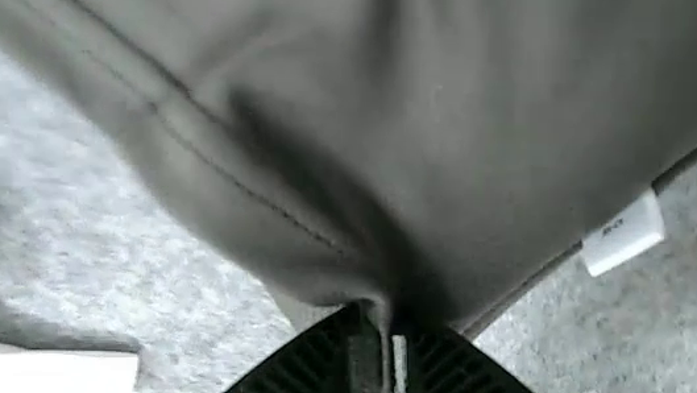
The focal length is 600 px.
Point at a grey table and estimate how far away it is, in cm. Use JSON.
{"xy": [119, 268], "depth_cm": 17.2}
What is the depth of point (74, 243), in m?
0.166
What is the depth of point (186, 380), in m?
0.202
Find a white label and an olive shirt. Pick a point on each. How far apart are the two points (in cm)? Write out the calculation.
White label: pixel (622, 232), depth ≈ 17.8 cm
Olive shirt: pixel (422, 83), depth ≈ 15.1 cm
Gap in the image plane ≈ 7.1 cm
Depth gap = 17.8 − 15.1 = 2.7 cm
Distance = √(gap in the image plane² + depth gap²) = √(7.1² + 2.7²) = 7.6 cm
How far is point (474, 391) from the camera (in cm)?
10.0
